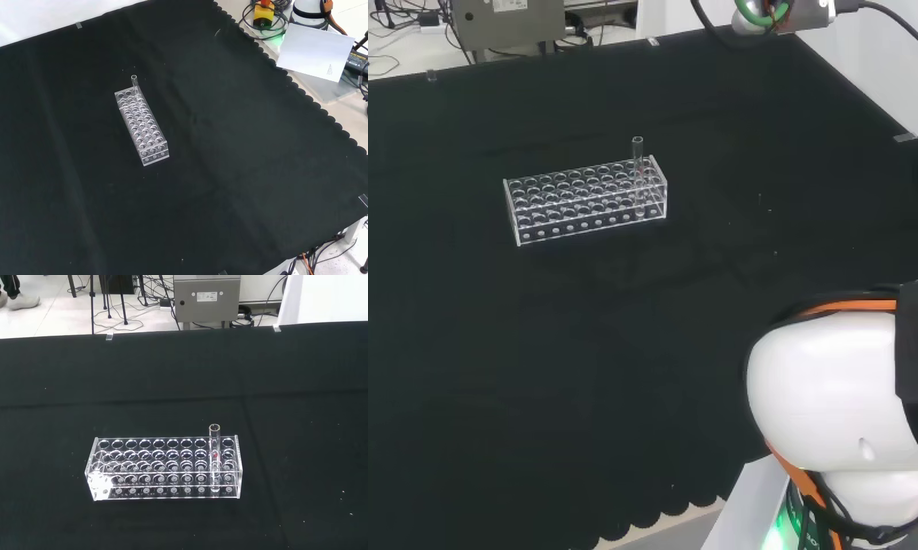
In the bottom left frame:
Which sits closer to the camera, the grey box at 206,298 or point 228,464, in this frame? point 228,464
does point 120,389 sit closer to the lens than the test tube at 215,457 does no
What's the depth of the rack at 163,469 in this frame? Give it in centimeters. 59.0 centimeters
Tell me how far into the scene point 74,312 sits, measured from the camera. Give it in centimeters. 271.7 centimeters
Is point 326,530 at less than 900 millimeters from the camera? yes
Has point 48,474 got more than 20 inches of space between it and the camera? yes
